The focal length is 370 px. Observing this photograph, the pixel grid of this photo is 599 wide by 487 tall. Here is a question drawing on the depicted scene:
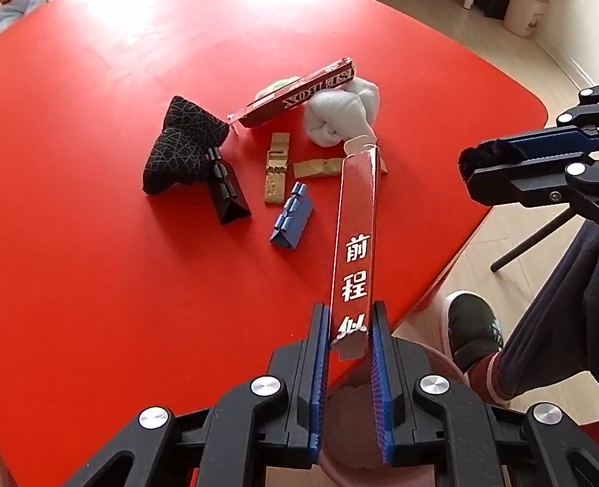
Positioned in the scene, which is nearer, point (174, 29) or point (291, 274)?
point (291, 274)

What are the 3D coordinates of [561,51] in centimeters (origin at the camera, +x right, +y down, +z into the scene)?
(115.8, -87.2, 115.8)

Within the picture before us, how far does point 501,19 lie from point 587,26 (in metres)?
0.491

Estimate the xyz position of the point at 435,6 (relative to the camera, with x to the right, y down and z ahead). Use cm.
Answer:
(61.1, -112.4, 137.4)

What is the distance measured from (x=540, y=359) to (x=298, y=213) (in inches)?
12.78

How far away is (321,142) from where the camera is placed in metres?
0.230

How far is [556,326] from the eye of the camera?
287 mm

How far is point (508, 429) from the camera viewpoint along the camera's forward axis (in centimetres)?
6.6

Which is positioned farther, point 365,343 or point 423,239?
point 423,239

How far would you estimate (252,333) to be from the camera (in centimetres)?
17.8

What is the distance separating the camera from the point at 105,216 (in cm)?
21.3

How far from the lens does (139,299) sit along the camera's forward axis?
186 mm

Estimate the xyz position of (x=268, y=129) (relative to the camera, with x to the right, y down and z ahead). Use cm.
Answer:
(-2.3, -8.0, 24.9)

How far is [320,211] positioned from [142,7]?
0.392 metres

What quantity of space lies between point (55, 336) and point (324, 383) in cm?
17.1

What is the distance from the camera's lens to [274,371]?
0.302 ft

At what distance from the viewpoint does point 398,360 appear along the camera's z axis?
0.292 feet

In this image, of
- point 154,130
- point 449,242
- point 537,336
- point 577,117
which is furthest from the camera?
point 537,336

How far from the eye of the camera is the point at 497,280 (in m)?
0.700

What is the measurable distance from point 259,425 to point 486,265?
0.766m

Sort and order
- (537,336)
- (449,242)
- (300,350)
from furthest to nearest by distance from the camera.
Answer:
(537,336)
(449,242)
(300,350)

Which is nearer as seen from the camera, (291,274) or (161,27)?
(291,274)

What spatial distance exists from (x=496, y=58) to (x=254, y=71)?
133.9 cm
